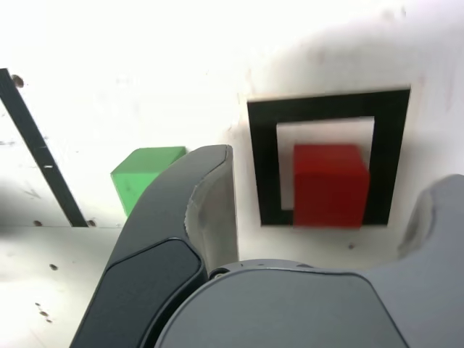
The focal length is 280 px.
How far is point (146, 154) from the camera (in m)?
0.206
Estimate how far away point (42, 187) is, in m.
0.259
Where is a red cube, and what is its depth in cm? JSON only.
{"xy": [330, 173], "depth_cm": 15.8}
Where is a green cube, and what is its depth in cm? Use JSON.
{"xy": [146, 163], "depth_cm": 19.2}
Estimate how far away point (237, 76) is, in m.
0.178
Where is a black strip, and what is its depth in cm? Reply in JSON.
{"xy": [11, 99], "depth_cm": 21.6}
